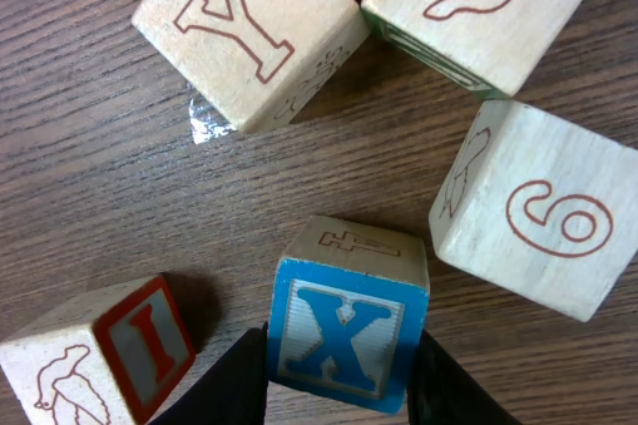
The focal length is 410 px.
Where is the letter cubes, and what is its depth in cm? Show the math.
Location: (557, 212)
Endpoints: (515, 292), (585, 129)
Size in the image = √((585 - 515)² + (292 - 129)²) = 177 px
True size ≈ 3.0 cm
Distance from the camera = focal length · true size / size in the image = 410 · 3.0 / 177 = 6.9 cm
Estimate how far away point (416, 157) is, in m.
0.100
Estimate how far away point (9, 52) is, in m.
0.113
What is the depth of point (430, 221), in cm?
9.3
